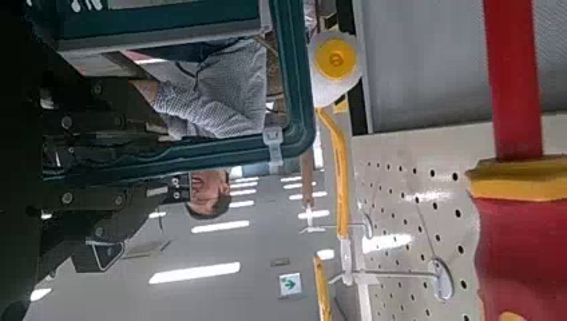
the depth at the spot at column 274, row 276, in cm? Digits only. 336.6
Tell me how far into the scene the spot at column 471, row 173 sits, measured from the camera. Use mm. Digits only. 75
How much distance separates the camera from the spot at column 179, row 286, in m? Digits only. 3.332
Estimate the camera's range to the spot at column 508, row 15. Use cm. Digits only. 6.8
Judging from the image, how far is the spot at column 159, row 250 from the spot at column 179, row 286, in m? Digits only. 0.594
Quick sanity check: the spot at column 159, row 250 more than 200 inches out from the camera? No.
